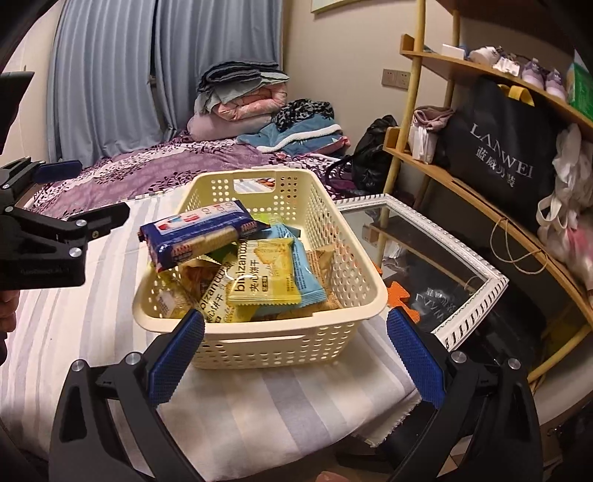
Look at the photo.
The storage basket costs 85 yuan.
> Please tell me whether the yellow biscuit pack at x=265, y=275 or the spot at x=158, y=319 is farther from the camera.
The yellow biscuit pack at x=265, y=275
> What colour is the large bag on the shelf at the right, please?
Black
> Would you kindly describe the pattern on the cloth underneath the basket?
The cloth has a pattern of pale and greyish stripes.
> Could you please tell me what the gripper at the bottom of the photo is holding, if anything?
The gripper at the bottom isn't holding anything; its jaws are open.
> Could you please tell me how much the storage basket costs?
The storage basket costs 85 yuan.
